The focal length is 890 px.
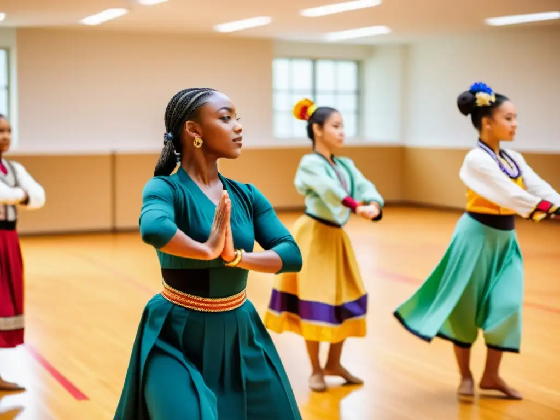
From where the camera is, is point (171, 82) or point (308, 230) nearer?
point (308, 230)

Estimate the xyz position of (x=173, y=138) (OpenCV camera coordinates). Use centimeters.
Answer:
(-29, -19, 242)

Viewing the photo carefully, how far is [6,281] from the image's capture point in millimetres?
4469

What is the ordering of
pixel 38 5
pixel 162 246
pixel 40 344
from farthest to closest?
pixel 38 5
pixel 40 344
pixel 162 246

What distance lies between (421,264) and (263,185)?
4.68m

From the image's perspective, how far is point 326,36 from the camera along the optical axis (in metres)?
12.7

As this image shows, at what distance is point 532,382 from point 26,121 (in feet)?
26.9

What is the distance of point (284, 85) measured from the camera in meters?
13.5

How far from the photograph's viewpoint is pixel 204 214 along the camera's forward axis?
2318 mm

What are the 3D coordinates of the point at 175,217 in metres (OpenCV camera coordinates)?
(-0.27, 0.02, 2.30)

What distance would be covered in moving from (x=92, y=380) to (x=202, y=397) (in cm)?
259

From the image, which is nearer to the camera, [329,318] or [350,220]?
[329,318]

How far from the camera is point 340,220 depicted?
4.34 meters

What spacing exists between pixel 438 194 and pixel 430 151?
0.65 metres

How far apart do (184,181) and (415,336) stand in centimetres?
352

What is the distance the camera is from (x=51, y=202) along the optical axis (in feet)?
35.6

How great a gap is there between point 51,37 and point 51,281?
179 inches

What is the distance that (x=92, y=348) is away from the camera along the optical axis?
5270 mm

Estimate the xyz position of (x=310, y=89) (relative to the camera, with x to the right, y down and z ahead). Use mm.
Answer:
(471, -1871, 13789)

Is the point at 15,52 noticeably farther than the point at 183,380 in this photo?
Yes

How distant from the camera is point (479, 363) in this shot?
4918mm

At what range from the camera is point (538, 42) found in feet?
38.4

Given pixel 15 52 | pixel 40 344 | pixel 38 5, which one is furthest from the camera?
pixel 15 52
